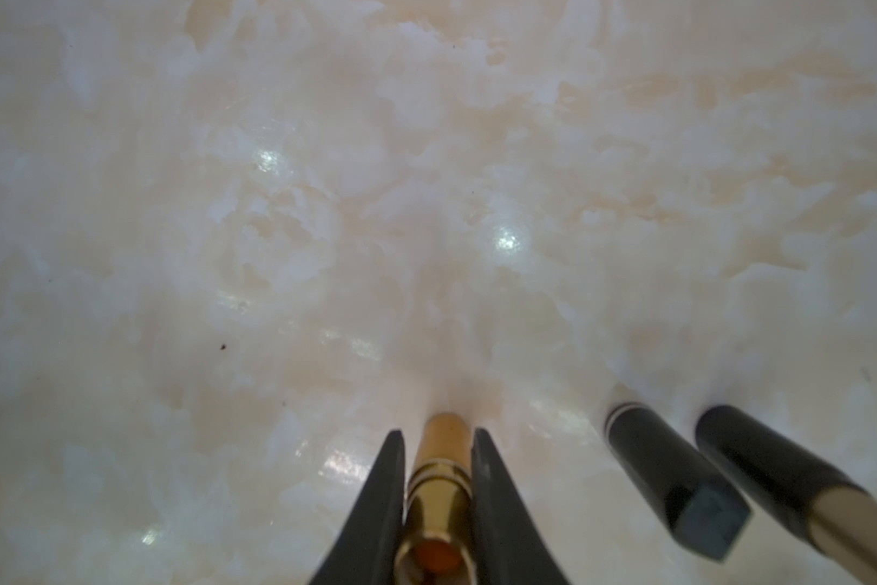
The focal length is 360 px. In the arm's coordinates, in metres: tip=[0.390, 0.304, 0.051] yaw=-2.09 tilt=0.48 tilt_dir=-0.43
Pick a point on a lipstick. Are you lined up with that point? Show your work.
Lipstick: pixel (438, 487)
Spot straight below the gripper: (438, 455)
Offset right in the image ~ 0.000 m
Offset up in the image ~ -0.001 m
Image right, in the arm's axes = (cos(yaw), sin(yaw)) = (cos(-2.09), sin(-2.09)) = (-0.496, -0.868)
Image up, in the arm's axes = (-sin(yaw), cos(yaw)) = (0.868, -0.496)
Move = offset right * image right + offset up * image up = 0.000 * (-0.496, -0.868) + (-0.001) * (0.868, -0.496) = (-0.001, 0.000) m
Target = tip + move = (0.390, 0.304) + (-0.001, 0.000) = (0.389, 0.304) m
Distance to move = sqrt((-0.001)**2 + 0.000**2) = 0.001 m
Lined up (within 0.02 m)? 0.001 < 0.02, so yes
